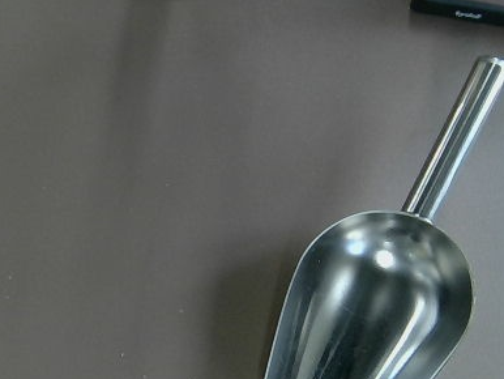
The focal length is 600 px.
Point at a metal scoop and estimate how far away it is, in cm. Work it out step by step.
Location: (378, 302)
Opposite edges: (339, 222), (471, 288)
Apparent span = sqrt((471 - 339)^2 + (288 - 222)^2) = 148 px
Real span ≈ 7.8 cm
Distance from the camera = focal length * real span / apparent span = 600 * 7.8 / 148 = 31.6 cm
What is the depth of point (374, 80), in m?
0.374
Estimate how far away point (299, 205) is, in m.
0.367
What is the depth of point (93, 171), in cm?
36.9
